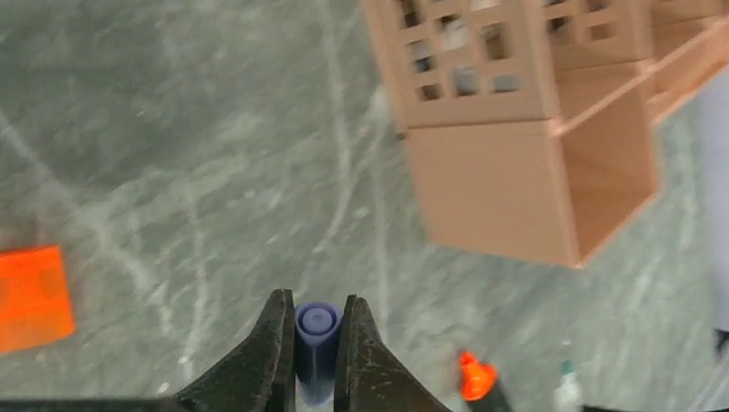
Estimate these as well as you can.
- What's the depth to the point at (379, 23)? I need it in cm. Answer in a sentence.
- In this image, the depth of the point at (379, 23) is roughly 26.5 centimeters.
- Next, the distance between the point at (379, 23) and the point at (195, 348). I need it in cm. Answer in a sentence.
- Measured point to point, the point at (379, 23) and the point at (195, 348) are 16.9 centimeters apart.
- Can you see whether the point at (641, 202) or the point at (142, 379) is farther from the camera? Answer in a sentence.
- Between the point at (641, 202) and the point at (142, 379), the greater distance from the camera belongs to the point at (641, 202).
